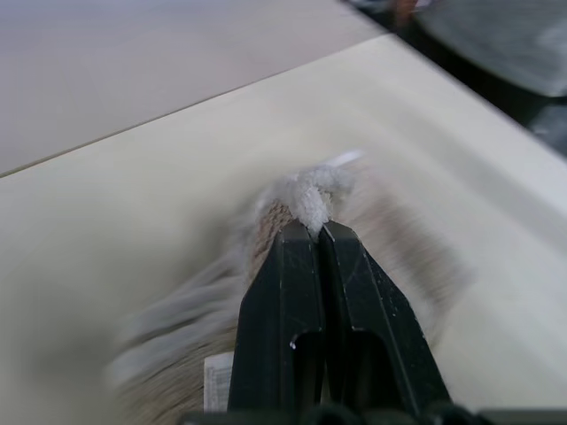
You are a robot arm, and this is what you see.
i need the depth for the point at column 273, row 75
A rough figure will do. Answer: 36 cm
how much further is the point at column 306, row 207 than the point at column 240, row 349 from the cam
A rough figure will do. Answer: 3 cm
Find the distance between the point at column 273, row 75 and the point at column 240, row 349. A rough figure will do. Answer: 34 cm
Tell me the distance between the camera and the point at column 100, row 141. A rough figure will do. Answer: 22 cm
Depth check: which is nearer the camera, the point at column 318, row 207 or the point at column 359, row 322? Answer: The point at column 359, row 322
Need depth of the point at column 19, row 166 from the camera. A rough figure will do. Answer: 19 cm
